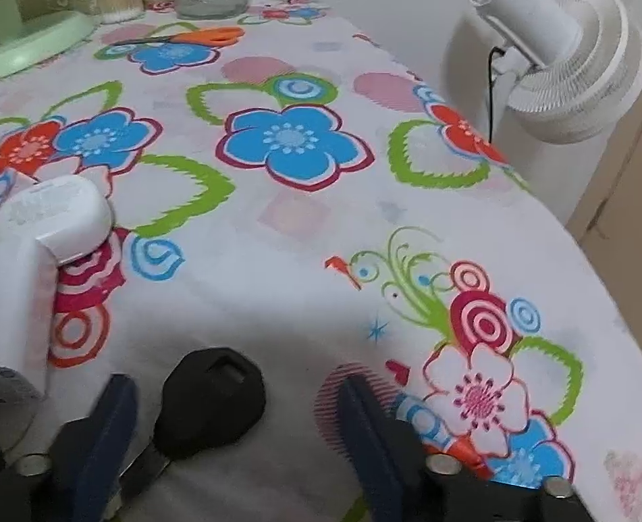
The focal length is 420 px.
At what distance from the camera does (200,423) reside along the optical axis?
0.367 feet

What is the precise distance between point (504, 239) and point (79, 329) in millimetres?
186

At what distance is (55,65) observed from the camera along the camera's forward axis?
0.988 ft

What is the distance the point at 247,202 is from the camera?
0.18 meters

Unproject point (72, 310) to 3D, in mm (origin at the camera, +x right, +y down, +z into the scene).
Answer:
(-93, 18, 136)

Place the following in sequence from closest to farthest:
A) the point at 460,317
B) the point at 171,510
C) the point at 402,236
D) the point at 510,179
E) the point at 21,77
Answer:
1. the point at 171,510
2. the point at 460,317
3. the point at 402,236
4. the point at 510,179
5. the point at 21,77

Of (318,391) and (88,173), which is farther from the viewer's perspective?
(88,173)

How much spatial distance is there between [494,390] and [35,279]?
0.17 m

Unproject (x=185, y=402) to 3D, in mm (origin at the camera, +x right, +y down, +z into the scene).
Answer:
(-40, 43, 116)

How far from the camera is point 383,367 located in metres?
0.14

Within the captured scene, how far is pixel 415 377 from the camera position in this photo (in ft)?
0.44

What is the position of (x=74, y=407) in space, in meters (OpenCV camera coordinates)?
(-0.078, 0.048, 0.112)

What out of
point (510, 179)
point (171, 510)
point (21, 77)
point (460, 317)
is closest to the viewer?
point (171, 510)

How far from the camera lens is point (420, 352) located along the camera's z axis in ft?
0.46

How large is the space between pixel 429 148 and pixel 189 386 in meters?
0.18

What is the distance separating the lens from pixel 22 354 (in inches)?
4.03

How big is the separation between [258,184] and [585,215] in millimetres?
1208

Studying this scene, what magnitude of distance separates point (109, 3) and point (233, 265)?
0.42 meters

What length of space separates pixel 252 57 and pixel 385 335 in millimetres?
255

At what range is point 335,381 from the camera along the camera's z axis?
130mm

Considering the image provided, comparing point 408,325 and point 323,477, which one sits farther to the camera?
point 408,325

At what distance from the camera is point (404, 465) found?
0.258ft

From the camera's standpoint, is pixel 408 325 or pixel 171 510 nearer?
pixel 171 510
